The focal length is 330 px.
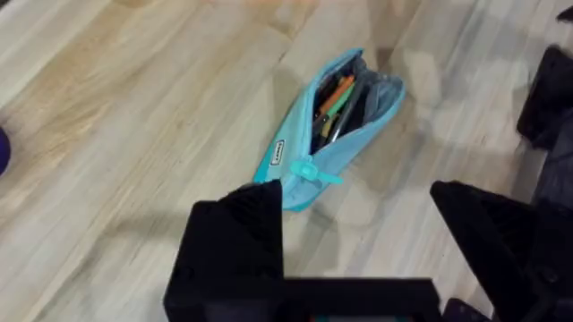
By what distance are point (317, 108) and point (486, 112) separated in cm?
30.7

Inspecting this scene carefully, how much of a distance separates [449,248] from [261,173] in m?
0.29

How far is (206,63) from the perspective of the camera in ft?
1.47

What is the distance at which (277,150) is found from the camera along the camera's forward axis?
40.2cm

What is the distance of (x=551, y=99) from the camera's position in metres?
0.54

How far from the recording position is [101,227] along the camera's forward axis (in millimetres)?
375

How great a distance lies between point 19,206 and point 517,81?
2.465ft

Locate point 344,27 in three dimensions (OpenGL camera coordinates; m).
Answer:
(0.094, 0.214, -0.508)

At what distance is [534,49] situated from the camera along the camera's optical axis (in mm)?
586

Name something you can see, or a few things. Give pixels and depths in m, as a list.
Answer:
- pens (335, 107): 0.425 m

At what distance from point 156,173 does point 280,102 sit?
19.1cm

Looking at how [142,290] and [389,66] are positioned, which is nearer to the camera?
[142,290]

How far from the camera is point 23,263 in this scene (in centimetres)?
35.0

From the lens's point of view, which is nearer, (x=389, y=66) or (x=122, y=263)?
(x=122, y=263)

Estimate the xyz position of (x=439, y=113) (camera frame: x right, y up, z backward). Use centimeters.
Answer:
(24.4, 8.0, -51.3)

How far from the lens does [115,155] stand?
15.59 inches

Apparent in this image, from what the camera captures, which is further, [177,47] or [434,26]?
[434,26]

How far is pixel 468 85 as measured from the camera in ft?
1.76
